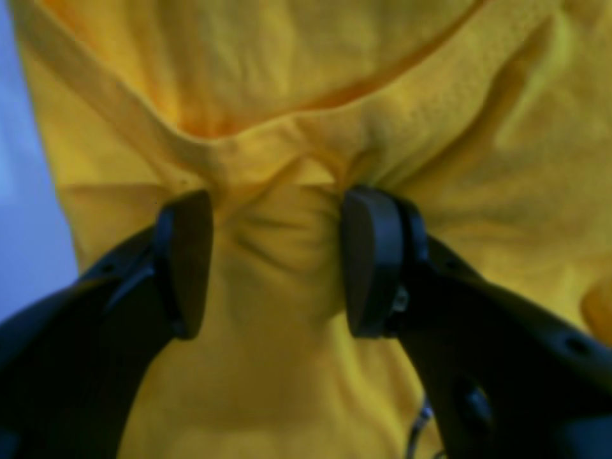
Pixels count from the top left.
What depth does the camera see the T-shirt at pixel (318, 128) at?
Approx. 11 cm

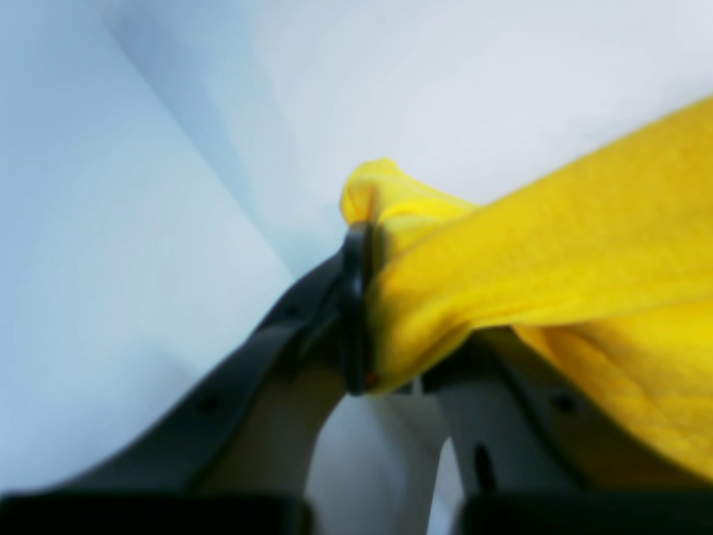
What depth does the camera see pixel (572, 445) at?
Approx. 5 cm

